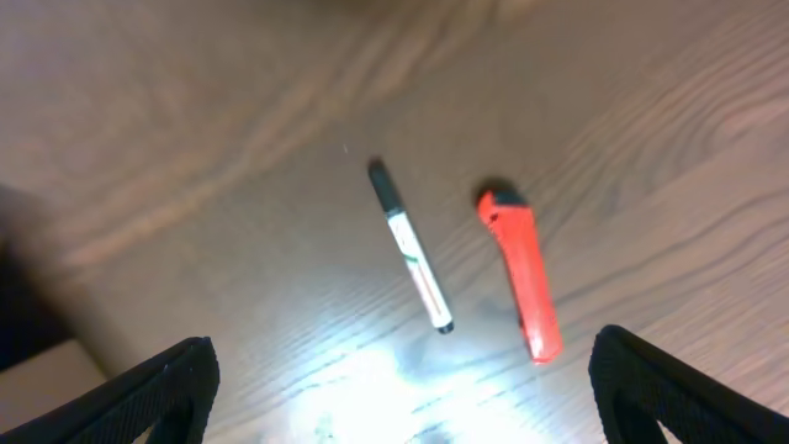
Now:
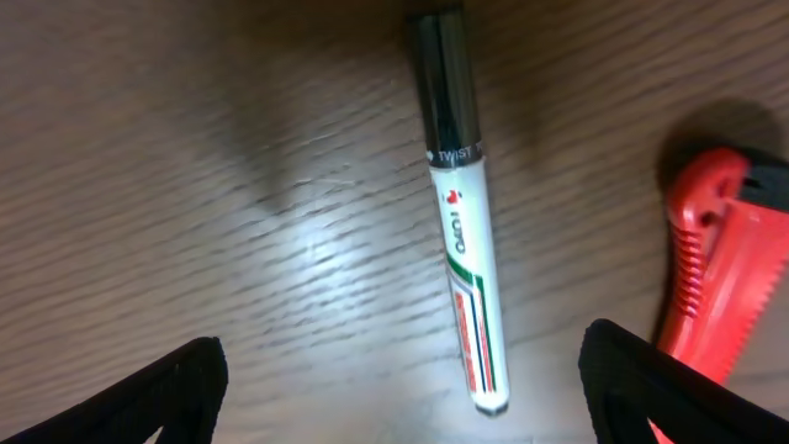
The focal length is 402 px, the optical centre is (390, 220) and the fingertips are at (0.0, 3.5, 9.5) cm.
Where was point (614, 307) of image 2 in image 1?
[488, 268]
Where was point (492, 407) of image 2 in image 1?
[443, 325]
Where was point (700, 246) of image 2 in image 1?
[497, 230]
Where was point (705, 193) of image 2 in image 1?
[487, 206]
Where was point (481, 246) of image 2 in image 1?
[412, 243]
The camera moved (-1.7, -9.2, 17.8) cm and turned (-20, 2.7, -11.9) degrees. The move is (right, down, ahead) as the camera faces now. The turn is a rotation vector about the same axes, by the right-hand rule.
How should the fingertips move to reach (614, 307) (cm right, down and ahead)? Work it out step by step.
Same point in image 1: (488, 268)
Lens distortion: small
Without the rotation = (488, 268) rotated by (20, -2.7, 11.9) degrees = (472, 145)
Disparity in y = 145 − 307 = -162 px
Pixels from centre = 145 − 220 = -75 px
Depth = (focal length × move down − pixels from centre × move ahead) ÷ disparity = (402 × (-9.2) − (-75) × 17.8) ÷ (-162) = (-3698.4 − (-1335)) ÷ (-162) = -2363.4 ÷ (-162) = 14.6 cm
Right of the camera = (x − centre x) × depth ÷ focal length = (614 − 390) × 14.6 ÷ 402 = 8.1 cm
Down from the camera = (y − centre y) × depth ÷ focal length = (307 − 220) × 14.6 ÷ 402 = 3.2 cm
Offset = (right, down, depth) − fingertips = (8.1, 3.2, 14.6) − (0.0, 3.5, 9.5) = (8.1, -0.3, 5.1) cm
Between the fingers? no
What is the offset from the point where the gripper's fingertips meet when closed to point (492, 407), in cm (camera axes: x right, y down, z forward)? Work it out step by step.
Same point in image 1: (443, 325)
Lens distortion: small
Without the rotation = (443, 325) rotated by (20, -2.7, 11.9) degrees = (415, 189)
Disparity in y = 189 − 407 = -218 px
Pixels from centre = 189 − 220 = -31 px
Depth = (focal length × move down − pixels from centre × move ahead) ÷ disparity = (402 × (-9.2) − (-31) × 17.8) ÷ (-218) = (-3698.4 − (-551.8)) ÷ (-218) = -3146.6 ÷ (-218) = 14.4 cm
Right of the camera = (x − centre x) × depth ÷ focal length = (492 − 390) × 14.4 ÷ 402 = 3.7 cm
Down from the camera = (y − centre y) × depth ÷ focal length = (407 − 220) × 14.4 ÷ 402 = 6.7 cm
Offset = (right, down, depth) − fingertips = (3.7, 6.7, 14.4) − (0.0, 3.5, 9.5) = (3.7, 3.2, 4.9) cm
Between the fingers? no
